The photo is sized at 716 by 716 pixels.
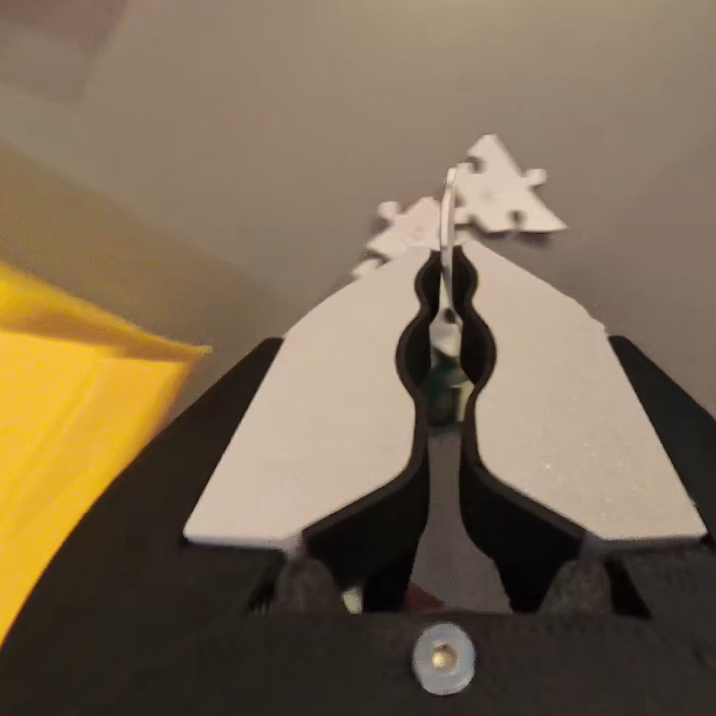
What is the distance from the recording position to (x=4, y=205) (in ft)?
0.50

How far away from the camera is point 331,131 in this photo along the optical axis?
159 mm

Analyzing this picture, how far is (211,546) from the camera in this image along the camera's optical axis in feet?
0.23

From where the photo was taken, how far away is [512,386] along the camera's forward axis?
82 millimetres

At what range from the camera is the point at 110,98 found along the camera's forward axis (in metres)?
0.15

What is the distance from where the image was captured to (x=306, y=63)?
0.512 feet

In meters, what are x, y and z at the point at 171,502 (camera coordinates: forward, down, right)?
(0.075, 0.017, -0.022)

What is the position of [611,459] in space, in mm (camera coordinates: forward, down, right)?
(69, 13, 36)

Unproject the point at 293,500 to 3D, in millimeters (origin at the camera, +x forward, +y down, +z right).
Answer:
(73, 17, -7)

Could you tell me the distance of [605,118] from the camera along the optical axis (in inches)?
6.73

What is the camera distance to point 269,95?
6.13 inches

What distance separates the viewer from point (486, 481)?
0.07 metres
